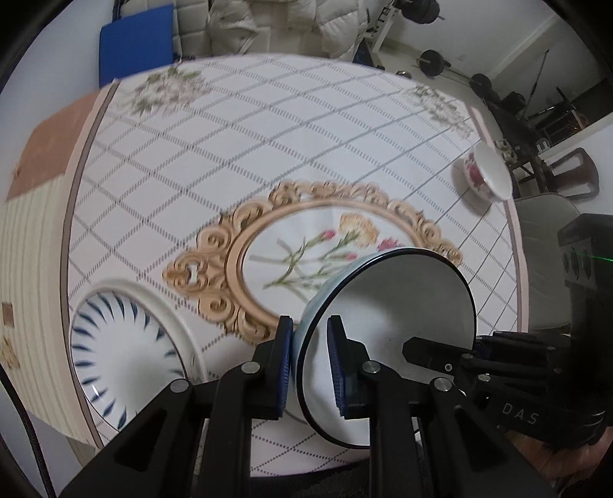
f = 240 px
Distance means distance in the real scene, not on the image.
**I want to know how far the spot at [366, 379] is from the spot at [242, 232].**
21.4cm

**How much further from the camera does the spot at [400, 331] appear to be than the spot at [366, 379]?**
7.0cm

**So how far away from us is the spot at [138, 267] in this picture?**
21.9cm

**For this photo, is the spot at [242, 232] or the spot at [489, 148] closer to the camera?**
the spot at [242, 232]

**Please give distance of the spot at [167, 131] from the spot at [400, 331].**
35.8cm

